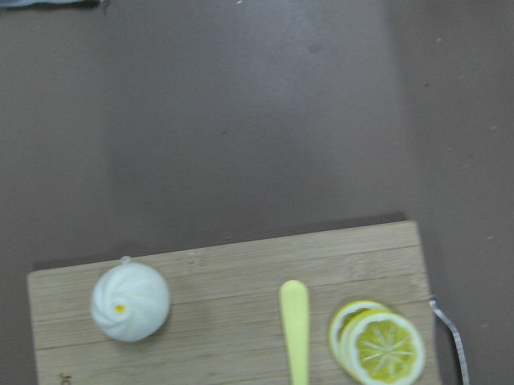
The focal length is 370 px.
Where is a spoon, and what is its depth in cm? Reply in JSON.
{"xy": [293, 290], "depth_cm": 29.8}
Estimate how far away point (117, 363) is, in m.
0.305
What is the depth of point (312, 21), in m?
0.339
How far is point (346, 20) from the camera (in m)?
0.338
